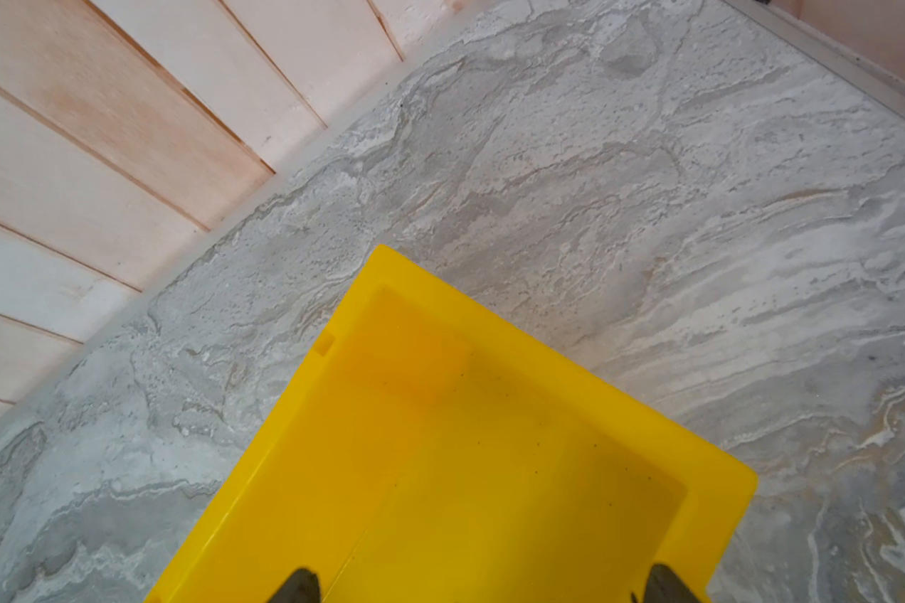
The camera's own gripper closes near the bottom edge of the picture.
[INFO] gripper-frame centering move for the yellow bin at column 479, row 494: 2 millimeters right and 59 millimeters down.
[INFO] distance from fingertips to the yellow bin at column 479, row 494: 101 millimeters.
